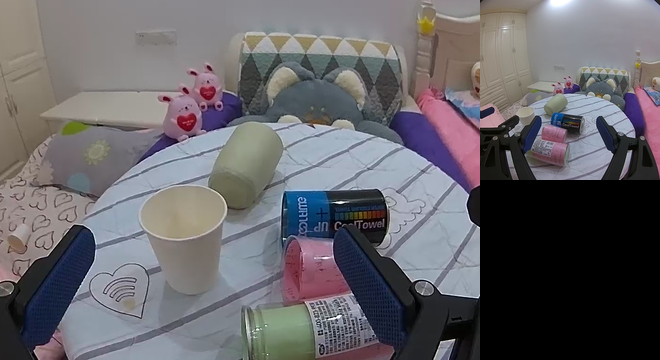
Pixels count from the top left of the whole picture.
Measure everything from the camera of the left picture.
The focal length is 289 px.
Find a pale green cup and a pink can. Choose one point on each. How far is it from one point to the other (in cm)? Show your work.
Pale green cup: pixel (245, 171), depth ~ 33.0 cm
Pink can: pixel (312, 276), depth ~ 19.5 cm
Gap across the image ~ 8.0 cm
Depth gap = 33.0 - 19.5 = 13.5 cm
Total distance = sqrt(gap across the image**2 + depth gap**2) = sqrt(8.0**2 + 13.5**2) = 15.7 cm
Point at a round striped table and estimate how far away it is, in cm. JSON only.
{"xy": [429, 192], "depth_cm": 32.5}
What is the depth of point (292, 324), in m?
0.154
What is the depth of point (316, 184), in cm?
38.0
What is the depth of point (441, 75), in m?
0.953
